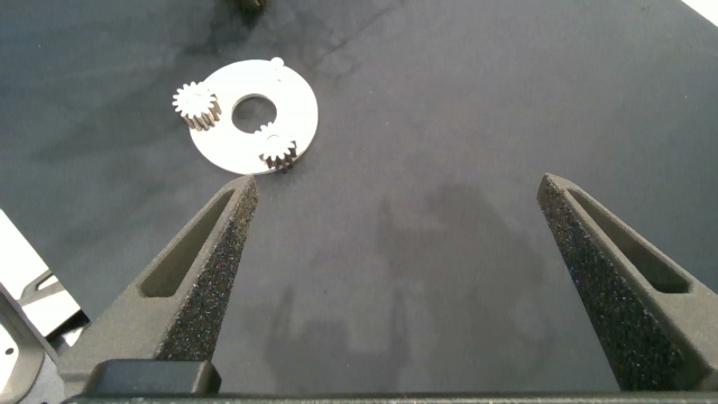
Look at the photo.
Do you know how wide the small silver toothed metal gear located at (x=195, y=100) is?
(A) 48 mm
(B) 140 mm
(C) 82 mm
(A)

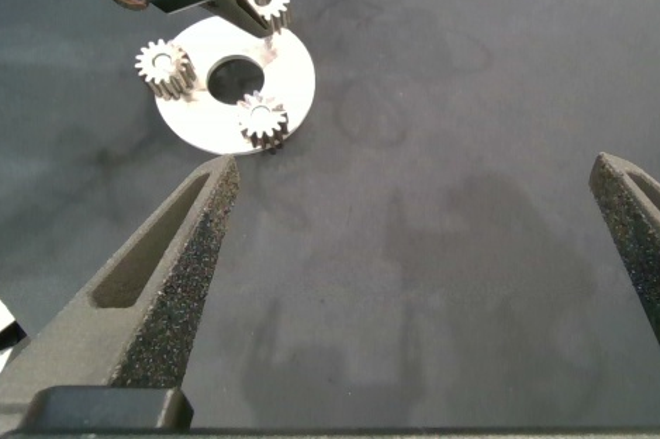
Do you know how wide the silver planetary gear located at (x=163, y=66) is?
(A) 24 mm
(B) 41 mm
(B)

